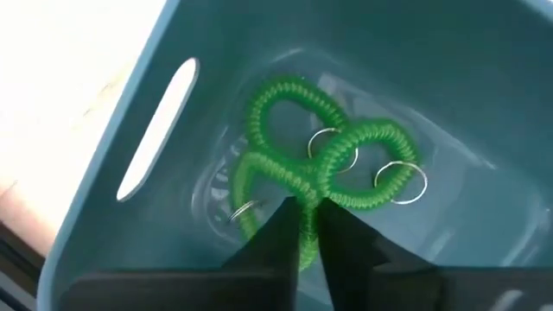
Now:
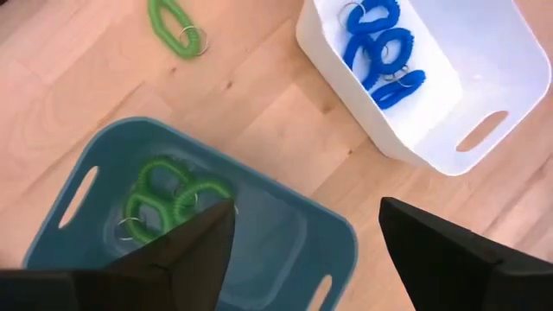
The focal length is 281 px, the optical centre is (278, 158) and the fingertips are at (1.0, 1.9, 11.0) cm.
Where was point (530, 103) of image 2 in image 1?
out of view
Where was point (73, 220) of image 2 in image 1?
[145, 182]
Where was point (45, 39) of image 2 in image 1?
out of view
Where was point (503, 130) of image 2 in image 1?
out of view
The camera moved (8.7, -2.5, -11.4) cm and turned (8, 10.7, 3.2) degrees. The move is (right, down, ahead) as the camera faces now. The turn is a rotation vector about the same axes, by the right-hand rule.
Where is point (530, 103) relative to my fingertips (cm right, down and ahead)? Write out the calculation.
Match in image 1: out of view, so can't triangulate
Depth by eye ≈ 23.7 cm
Right of the camera ≈ 21.5 cm
Down from the camera ≈ -4.7 cm
Offset = (right, down, depth) − fingertips = (21.5, -4.7, 23.7) − (1.0, 1.9, 11.0) = (20.5, -6.6, 12.7) cm
Between the fingers? no
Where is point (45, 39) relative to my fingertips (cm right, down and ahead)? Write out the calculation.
Match in image 1: out of view, so can't triangulate
Depth by eye ≈ 21.5 cm
Right of the camera ≈ -18.1 cm
Down from the camera ≈ -9.3 cm
Offset = (right, down, depth) − fingertips = (-18.1, -9.3, 21.5) − (1.0, 1.9, 11.0) = (-19.1, -11.2, 10.5) cm
Between the fingers? no
